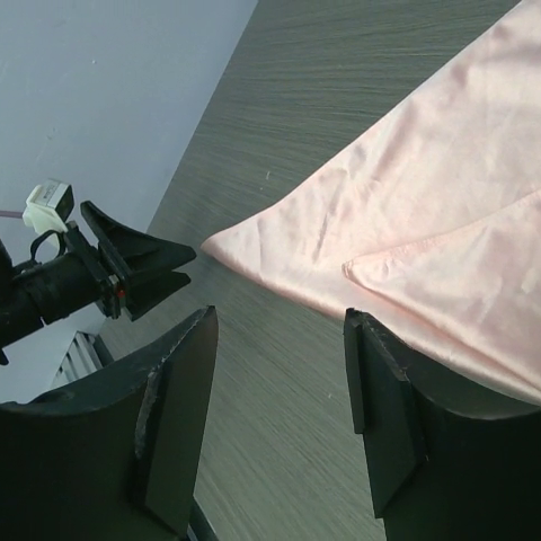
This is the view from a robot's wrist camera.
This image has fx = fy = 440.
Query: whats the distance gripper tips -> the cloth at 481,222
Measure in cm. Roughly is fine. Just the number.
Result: 23
